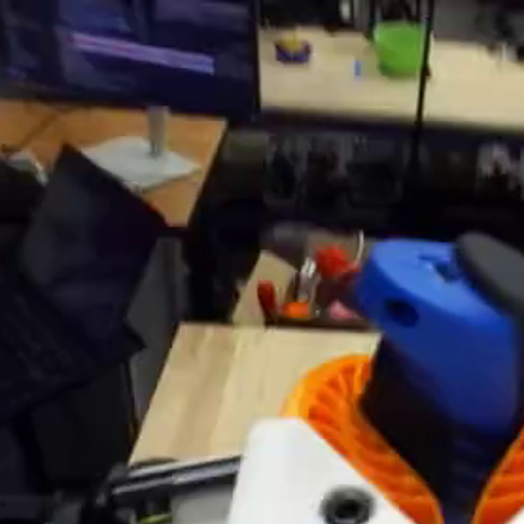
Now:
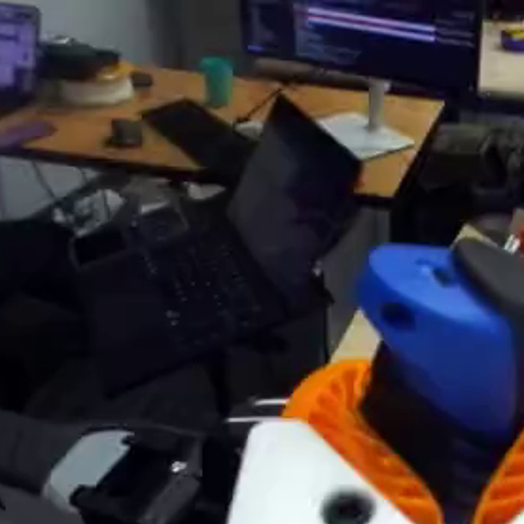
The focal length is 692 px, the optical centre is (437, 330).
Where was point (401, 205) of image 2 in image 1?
[193, 232]
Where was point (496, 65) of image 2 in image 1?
[274, 79]
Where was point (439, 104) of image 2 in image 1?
[222, 124]
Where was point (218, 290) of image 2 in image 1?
[21, 345]
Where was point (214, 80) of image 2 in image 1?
out of view
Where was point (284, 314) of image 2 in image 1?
[97, 363]
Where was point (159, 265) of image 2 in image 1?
out of view
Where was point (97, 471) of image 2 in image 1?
out of view
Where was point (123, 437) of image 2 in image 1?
out of view
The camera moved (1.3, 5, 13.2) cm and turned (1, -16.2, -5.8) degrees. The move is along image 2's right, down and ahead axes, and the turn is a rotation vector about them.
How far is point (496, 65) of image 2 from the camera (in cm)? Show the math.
Same point in image 1: (274, 79)
Lens distortion: small
With the camera's turn undone = (274, 79) rotated by (-1, 16.2, 5.8) degrees = (497, 93)
Disparity in y = 93 − 65 = 28 px
Pixels from centre = 93 − 330 = -237 px
Depth = (focal length × move down − pixels from centre × move ahead) ÷ disparity = (692 × 5 − (-237) × 13.2) ÷ 28 = (3460 − (-3128.4)) ÷ 28 = 6588.4 ÷ 28 = 235.3 cm
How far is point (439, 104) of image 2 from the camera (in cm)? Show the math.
Same point in image 1: (222, 124)
Lens distortion: small
With the camera's turn undone = (222, 124) rotated by (-1, 16.2, 5.8) degrees = (444, 135)
Disparity in y = 135 − 104 = 31 px
Pixels from centre = 135 − 330 = -195 px
Depth = (focal length × move down − pixels from centre × move ahead) ÷ disparity = (692 × 5 − (-195) × 13.2) ÷ 31 = (3460 − (-2574)) ÷ 31 = 6034 ÷ 31 = 194.6 cm
